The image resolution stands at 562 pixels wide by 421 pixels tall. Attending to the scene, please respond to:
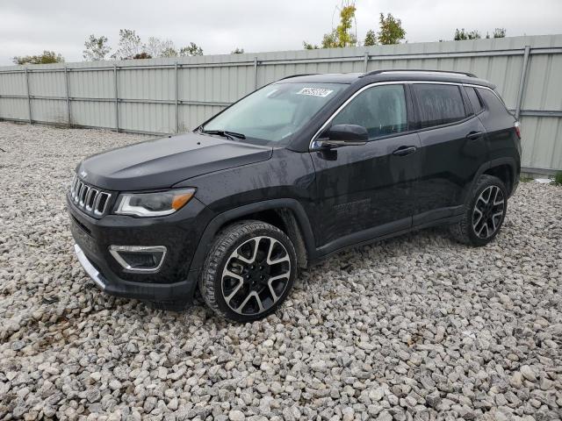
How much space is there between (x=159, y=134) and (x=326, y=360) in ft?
45.7

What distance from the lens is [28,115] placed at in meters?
20.8

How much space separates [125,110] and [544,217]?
579 inches

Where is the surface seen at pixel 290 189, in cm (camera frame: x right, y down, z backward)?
(6, -14, -311)

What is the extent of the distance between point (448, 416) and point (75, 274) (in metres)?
3.17

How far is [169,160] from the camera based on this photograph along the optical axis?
9.72ft

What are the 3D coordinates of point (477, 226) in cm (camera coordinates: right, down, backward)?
(207, 17, -467)

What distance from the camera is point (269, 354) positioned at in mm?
2896

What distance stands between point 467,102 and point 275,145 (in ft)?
7.73

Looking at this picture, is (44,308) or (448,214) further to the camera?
(448,214)

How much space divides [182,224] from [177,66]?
518 inches

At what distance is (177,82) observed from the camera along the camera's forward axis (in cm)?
1465

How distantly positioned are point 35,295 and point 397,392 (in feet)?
9.45

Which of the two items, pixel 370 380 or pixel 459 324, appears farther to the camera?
pixel 459 324

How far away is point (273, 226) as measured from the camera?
3.12 meters

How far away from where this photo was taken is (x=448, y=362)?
2.84m

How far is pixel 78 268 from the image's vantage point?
4.01 meters

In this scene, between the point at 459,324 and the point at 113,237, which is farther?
the point at 459,324

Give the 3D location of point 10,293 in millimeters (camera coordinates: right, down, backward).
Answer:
(-2235, 687, -3666)

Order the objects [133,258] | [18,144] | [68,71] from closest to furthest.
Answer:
[133,258] < [18,144] < [68,71]

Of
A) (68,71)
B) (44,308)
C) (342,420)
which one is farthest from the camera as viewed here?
(68,71)

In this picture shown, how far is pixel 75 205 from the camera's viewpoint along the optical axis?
3.14m

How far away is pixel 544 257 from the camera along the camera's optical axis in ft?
15.1
